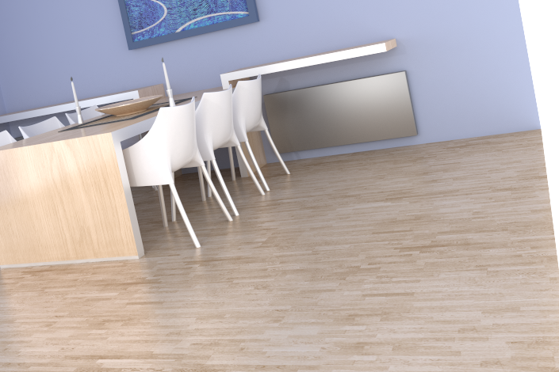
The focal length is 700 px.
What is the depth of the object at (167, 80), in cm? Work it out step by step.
Edge pixels: (162, 59), (172, 107)
Real span ≈ 32.8 cm
Span in pixels = √((172 - 162)² + (107 - 59)²) = 49 px
Depth = focal length × real span / span in pixels = 700 × 32.8 / 49 = 468.6 cm
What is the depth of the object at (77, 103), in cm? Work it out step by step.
Edge pixels: (72, 77), (80, 124)
Real span ≈ 34.6 cm
Span in pixels = √((80 - 72)² + (124 - 77)²) = 48 px
Depth = focal length × real span / span in pixels = 700 × 34.6 / 48 = 504.6 cm
